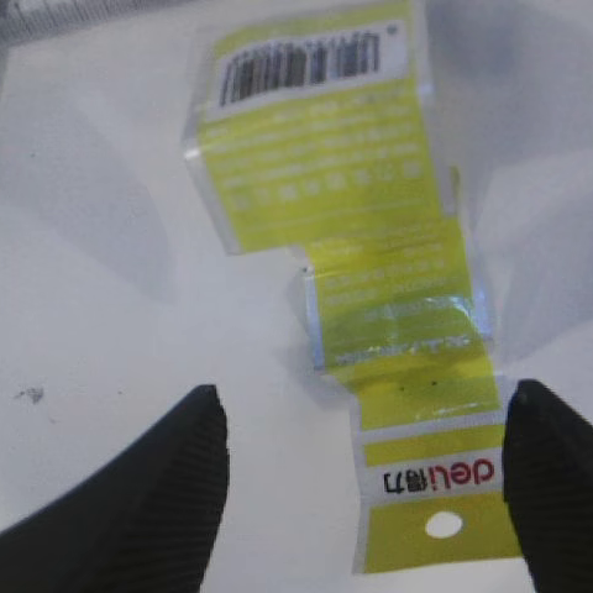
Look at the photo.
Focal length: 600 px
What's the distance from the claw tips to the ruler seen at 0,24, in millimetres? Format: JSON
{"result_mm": 98}
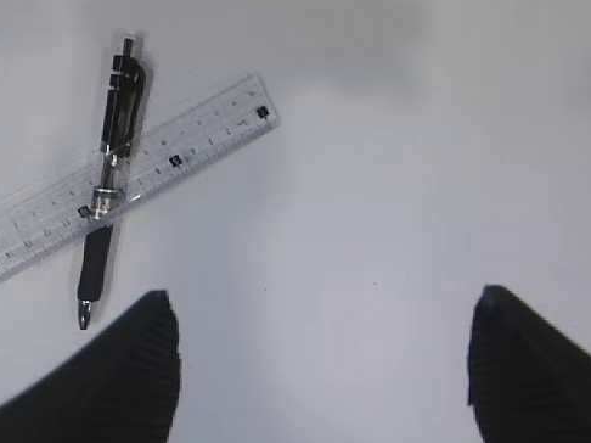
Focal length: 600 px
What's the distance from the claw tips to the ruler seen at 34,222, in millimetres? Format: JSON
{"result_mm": 221}
